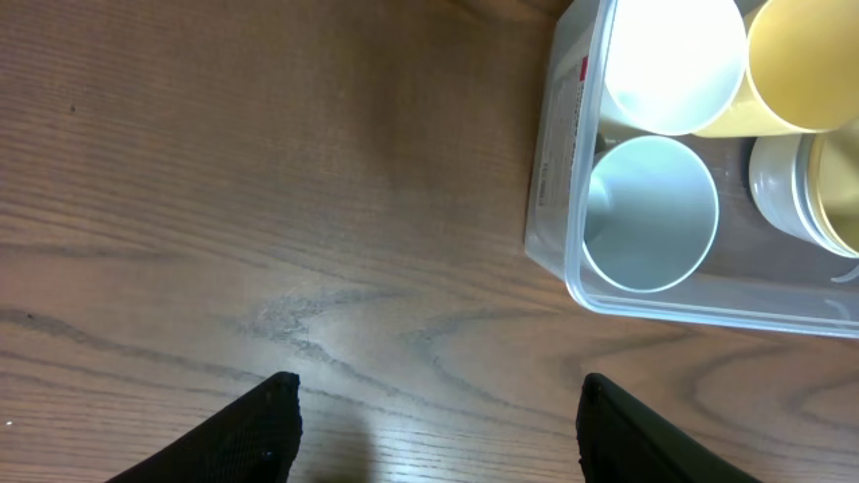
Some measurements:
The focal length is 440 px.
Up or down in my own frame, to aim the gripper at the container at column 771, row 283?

It's down in the gripper's frame.

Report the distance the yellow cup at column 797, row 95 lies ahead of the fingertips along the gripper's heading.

Approximately 17.3 cm.

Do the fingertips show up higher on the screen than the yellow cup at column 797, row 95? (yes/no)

No.

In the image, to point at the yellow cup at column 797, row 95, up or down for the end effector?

Move the hand up.

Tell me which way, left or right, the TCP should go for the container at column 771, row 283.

right

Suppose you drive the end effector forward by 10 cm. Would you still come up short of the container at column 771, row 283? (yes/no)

yes

